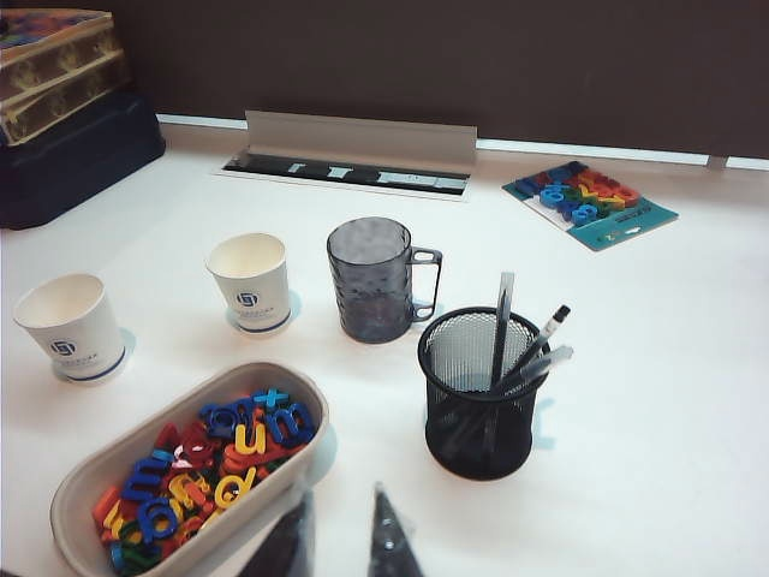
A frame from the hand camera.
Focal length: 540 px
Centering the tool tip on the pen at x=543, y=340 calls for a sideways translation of 108 millimeters to the right.
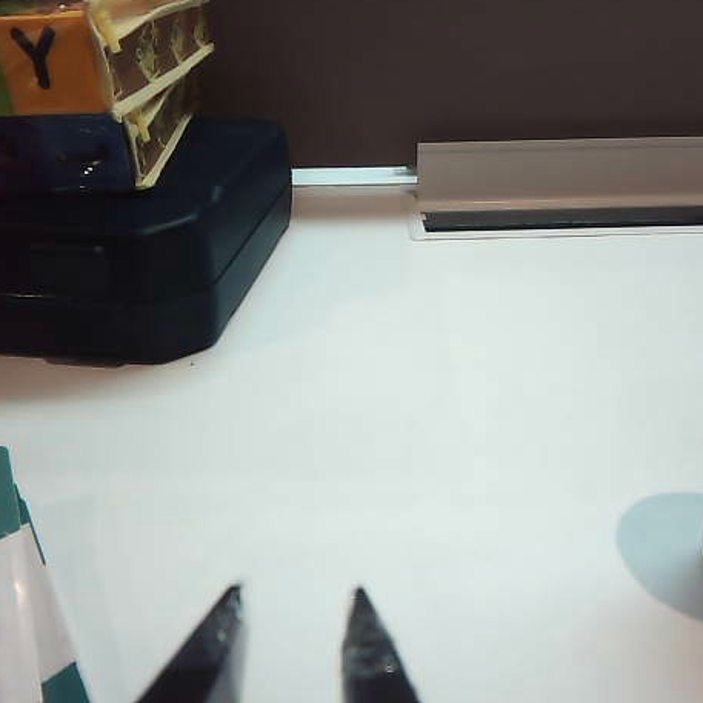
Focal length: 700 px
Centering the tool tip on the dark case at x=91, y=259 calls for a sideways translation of 149 millimeters to the left.
